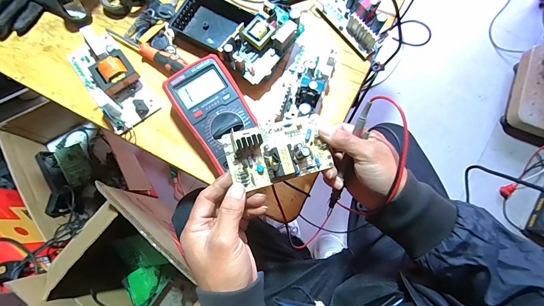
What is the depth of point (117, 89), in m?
0.403
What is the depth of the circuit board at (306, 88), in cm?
42.0
